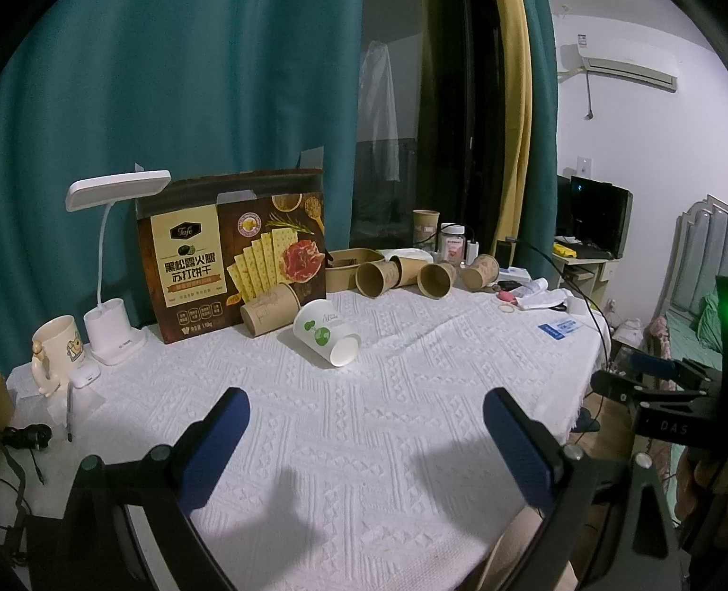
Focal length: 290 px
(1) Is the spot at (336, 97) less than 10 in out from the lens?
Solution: No
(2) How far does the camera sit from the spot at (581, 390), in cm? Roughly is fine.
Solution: 32
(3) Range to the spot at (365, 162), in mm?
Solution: 1476
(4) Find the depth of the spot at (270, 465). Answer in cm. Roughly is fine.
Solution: 24
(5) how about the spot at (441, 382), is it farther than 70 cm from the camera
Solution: No
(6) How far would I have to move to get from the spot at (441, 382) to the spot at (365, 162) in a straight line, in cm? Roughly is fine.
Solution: 140
